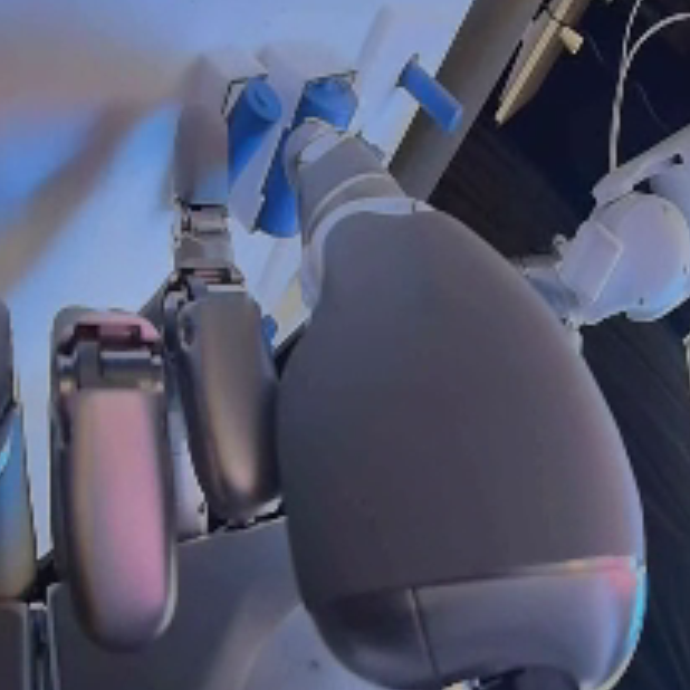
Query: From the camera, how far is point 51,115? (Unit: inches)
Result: 3.6 inches
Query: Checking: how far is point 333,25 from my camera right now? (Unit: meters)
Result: 0.173 meters
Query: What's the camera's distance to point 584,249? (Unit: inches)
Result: 13.9 inches
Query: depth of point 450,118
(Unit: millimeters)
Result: 251 millimeters
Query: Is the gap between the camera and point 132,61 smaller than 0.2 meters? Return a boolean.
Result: true
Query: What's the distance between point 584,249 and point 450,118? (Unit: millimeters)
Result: 179 millimeters
